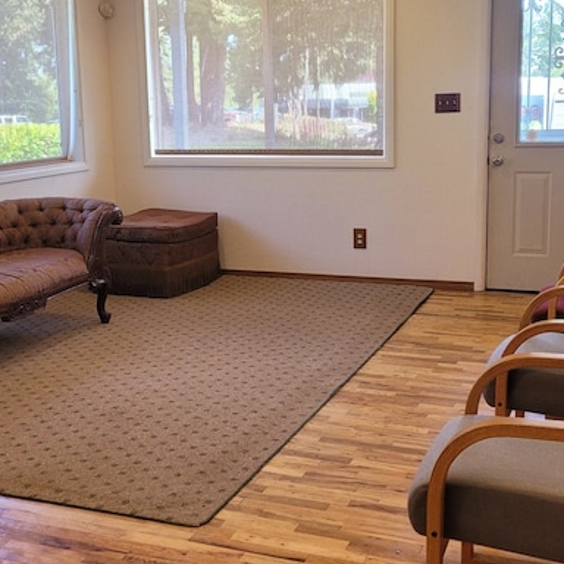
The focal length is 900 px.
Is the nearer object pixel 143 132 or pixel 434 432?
pixel 434 432

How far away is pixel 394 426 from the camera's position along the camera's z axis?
349 cm

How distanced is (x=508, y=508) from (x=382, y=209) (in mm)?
4179

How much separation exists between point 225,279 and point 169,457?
3159 mm

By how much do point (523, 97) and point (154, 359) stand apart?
9.22 ft

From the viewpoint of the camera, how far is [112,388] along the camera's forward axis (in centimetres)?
397

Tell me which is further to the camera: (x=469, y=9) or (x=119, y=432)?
(x=469, y=9)

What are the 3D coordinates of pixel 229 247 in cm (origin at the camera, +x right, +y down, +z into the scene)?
(-37, -25, 642)

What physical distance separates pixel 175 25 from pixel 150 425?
12.1 feet

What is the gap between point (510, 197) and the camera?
5.69 meters

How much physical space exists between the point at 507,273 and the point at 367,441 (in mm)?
2760

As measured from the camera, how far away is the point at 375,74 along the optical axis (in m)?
5.89

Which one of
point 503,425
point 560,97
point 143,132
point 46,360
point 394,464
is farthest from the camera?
point 143,132

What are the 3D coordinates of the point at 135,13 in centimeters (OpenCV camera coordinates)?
(-104, -190, 633)

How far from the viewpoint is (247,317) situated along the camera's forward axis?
5.21 meters

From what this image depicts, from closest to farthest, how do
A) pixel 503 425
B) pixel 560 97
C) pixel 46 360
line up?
pixel 503 425 < pixel 46 360 < pixel 560 97

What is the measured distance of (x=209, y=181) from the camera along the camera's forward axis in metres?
6.37

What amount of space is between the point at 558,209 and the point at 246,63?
2282 millimetres

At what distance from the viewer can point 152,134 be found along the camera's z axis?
6517 mm

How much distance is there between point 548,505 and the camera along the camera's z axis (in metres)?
1.87

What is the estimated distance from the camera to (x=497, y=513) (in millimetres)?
1913

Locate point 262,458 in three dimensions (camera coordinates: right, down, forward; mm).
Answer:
(-71, 623, 3201)

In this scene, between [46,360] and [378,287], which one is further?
[378,287]
